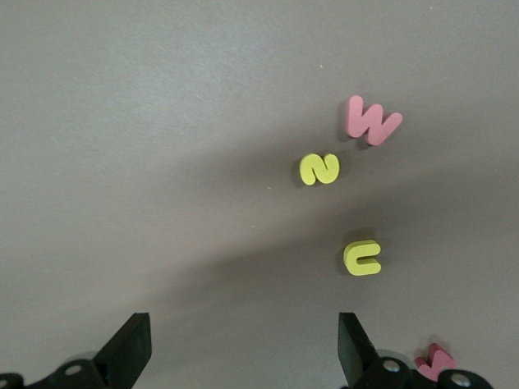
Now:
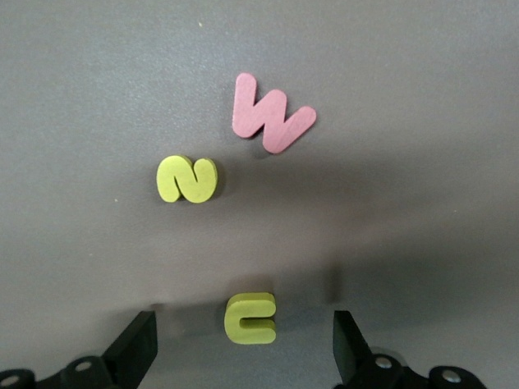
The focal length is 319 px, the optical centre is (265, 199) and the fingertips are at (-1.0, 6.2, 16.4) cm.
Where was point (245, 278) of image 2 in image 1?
[356, 231]
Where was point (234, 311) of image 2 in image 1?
[353, 253]
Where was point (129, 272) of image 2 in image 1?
[280, 235]
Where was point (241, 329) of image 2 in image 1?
[358, 265]
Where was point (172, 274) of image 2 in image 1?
[309, 233]
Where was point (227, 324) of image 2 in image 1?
[348, 263]
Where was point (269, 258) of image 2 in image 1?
[372, 216]
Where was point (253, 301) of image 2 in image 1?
[365, 245]
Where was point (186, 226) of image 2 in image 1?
[317, 200]
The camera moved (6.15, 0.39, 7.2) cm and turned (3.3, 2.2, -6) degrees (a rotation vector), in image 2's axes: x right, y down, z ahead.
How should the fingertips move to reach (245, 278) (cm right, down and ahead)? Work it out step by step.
Match in image 1: (356, 231)
Lens distortion: small
With the camera's turn undone = (356, 231) rotated by (-3.3, -2.2, 6) degrees = (339, 258)
Parallax in x = 339 - 245 = 94 px
Pixels from centre = 339 - 265 = 74 px
Depth = (focal length * move right - pixels from centre * move ahead) / parallax = (319 * 6.15 - 74 * 7.2) / 94 = (1961.85 - 532.8) / 94 = 1429.05 / 94 = 15.2 cm
Right of the camera = (x - centre x) * depth / focal length = (245 - 265) * 15.2 / 319 = -1.0 cm
Down from the camera = (y - centre y) * depth / focal length = (278 - 199) * 15.2 / 319 = 3.8 cm
Offset = (right, down, depth) - fingertips = (-1.0, 3.8, 15.2) - (-1.0, 6.2, 16.4) = (0.0, -2.4, -1.2) cm
If I closed now, would that point be between the fingertips? no
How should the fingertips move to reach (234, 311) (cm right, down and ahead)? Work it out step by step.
Match in image 1: (353, 253)
Lens distortion: small
With the camera's turn undone = (353, 253) rotated by (-3.3, -2.2, 6) degrees = (334, 280)
Parallax in x = 334 - 234 = 100 px
Pixels from centre = 334 - 265 = 69 px
Depth = (focal length * move right - pixels from centre * move ahead) / parallax = (319 * 6.15 - 69 * 7.2) / 100 = (1961.85 - 496.8) / 100 = 1465.05 / 100 = 14.7 cm
Right of the camera = (x - centre x) * depth / focal length = (234 - 265) * 14.7 / 319 = -1.4 cm
Down from the camera = (y - centre y) * depth / focal length = (311 - 199) * 14.7 / 319 = 5.2 cm
Offset = (right, down, depth) - fingertips = (-1.4, 5.2, 14.7) - (-1.0, 6.2, 16.4) = (-0.4, -1.0, -1.7) cm
If I closed now, would that point be between the fingertips? maybe
